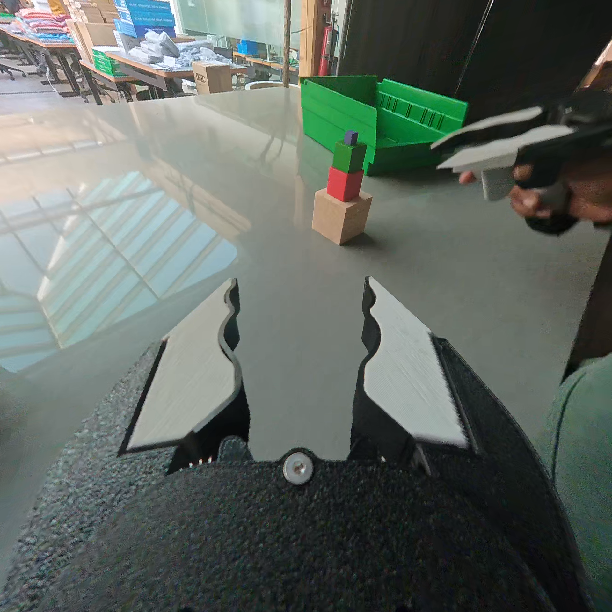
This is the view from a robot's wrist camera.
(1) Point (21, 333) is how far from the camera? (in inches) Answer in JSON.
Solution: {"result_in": 8.6}
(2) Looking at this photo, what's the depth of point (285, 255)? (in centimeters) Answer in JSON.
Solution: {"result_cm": 31.0}
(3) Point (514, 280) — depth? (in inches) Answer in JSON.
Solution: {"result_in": 11.9}
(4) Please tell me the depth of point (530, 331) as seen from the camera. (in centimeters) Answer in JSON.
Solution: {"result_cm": 25.2}
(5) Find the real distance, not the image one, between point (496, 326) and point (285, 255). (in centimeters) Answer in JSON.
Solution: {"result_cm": 23.4}
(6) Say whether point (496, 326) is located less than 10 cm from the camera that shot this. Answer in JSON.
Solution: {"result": false}
